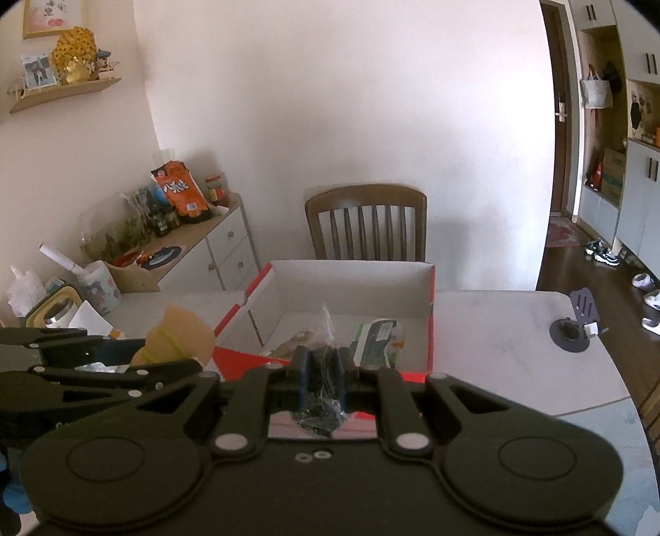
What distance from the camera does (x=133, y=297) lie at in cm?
63.8

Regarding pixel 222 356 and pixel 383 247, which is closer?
pixel 222 356

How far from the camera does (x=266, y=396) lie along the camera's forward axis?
0.076 metres

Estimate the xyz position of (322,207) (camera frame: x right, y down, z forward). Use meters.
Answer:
(-0.016, -0.240, 0.986)

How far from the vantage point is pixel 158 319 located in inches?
21.56

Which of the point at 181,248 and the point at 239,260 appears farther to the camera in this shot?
the point at 239,260

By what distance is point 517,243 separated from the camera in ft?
3.215

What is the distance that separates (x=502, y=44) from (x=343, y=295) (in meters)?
0.951

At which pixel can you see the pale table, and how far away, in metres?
(495,342), 0.387 metres

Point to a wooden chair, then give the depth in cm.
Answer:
(367, 196), 97.2 cm

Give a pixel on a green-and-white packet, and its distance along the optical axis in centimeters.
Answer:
[375, 340], 35.2 centimeters

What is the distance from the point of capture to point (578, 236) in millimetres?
1826

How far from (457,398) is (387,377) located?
0.021 m

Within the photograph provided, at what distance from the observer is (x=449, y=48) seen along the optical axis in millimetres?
697

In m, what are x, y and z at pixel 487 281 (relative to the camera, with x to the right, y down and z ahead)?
(0.630, 0.006, 1.093)

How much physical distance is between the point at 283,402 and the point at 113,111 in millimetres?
1110

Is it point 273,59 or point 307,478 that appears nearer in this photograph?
point 307,478

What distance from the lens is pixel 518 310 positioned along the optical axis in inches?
16.84

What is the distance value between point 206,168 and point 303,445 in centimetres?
113.4

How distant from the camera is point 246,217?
3.618 feet

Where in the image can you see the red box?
[243,363]
